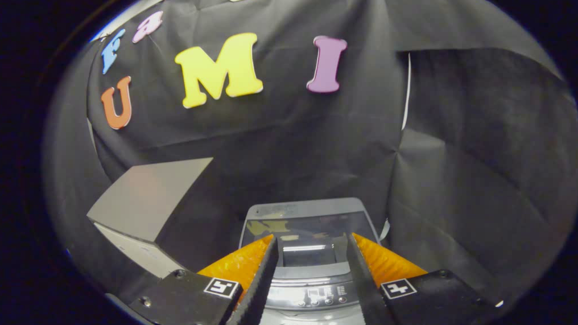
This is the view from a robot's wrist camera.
Q1. I need the actual distance from pixel (177,130) to pixel (332,232), not the on-screen one. A rough figure will do. Use a full sentence.
A1. The estimated distance from pixel (332,232) to pixel (177,130) is 84 cm.

Q2. the depth at the grey top-loading washing machine located at (307,226)? A rough figure will do. Use a full sentence.
A2. The estimated depth of the grey top-loading washing machine located at (307,226) from the camera is 50 cm.

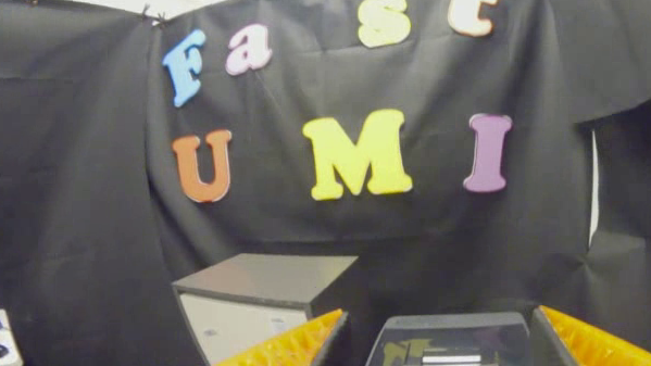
Q3. I need the actual distance from pixel (367,236) to pixel (324,219), not the on-screen one. A rough figure will do. Use a full sentence.
A3. The estimated distance from pixel (324,219) to pixel (367,236) is 17 cm.

Q4. the depth at pixel (324,219)? A rough figure will do. Use a full sentence.
A4. The estimated depth of pixel (324,219) from the camera is 128 cm.

